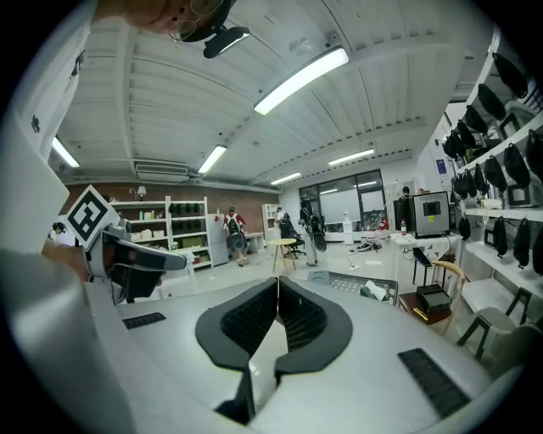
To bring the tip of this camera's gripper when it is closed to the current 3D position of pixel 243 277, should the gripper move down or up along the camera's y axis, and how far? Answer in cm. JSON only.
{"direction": "down", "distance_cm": 125.7}

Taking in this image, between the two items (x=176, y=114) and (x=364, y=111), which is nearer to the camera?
(x=176, y=114)

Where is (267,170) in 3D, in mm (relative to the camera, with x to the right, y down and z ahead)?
(-366, -1518, 4195)

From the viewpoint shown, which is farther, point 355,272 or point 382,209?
point 382,209

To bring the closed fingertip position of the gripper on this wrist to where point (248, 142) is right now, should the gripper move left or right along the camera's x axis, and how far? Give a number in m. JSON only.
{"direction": "left", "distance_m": 0.647}

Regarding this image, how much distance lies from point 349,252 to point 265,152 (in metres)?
3.509

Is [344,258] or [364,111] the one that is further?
[344,258]

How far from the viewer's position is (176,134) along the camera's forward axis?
1709mm

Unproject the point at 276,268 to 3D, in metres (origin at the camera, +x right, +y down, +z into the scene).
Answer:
(-0.053, 1.248, 2.859)

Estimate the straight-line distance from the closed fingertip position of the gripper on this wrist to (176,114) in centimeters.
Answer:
251.5

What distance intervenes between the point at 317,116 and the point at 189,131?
2306 millimetres

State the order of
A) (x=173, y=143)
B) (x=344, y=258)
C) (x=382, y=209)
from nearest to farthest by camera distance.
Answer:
(x=173, y=143), (x=344, y=258), (x=382, y=209)

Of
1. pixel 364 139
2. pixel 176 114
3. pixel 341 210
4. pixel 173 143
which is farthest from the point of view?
pixel 341 210

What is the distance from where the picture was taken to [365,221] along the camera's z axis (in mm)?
4075

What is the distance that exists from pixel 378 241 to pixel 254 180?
4.694 meters

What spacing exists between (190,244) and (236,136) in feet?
9.486

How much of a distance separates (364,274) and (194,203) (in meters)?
4.110

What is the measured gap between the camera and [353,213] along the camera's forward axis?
4.382 meters

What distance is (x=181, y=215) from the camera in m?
2.771

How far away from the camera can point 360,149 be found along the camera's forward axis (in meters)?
2.981

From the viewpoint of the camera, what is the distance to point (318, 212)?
5329 millimetres

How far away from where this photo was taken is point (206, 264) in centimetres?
305.3

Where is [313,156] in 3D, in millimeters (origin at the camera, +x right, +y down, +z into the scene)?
(928, -1563, 3140)

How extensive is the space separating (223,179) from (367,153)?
4.502 metres

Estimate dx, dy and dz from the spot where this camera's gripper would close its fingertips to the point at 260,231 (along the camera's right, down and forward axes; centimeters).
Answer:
(-75.6, 63.9, 512.2)

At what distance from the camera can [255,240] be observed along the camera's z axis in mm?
4494

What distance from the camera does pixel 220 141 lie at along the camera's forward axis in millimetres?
2267
